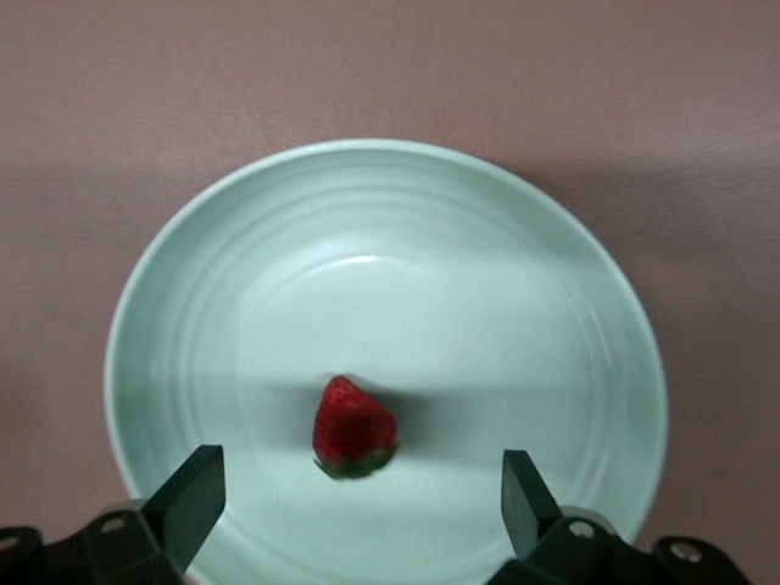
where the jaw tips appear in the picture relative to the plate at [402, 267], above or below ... below
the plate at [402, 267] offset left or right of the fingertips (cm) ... right 1.4
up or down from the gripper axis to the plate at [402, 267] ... up
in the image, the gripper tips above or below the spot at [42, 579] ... above
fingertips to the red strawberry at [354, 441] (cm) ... 1.2
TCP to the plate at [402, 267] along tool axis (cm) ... 1.7
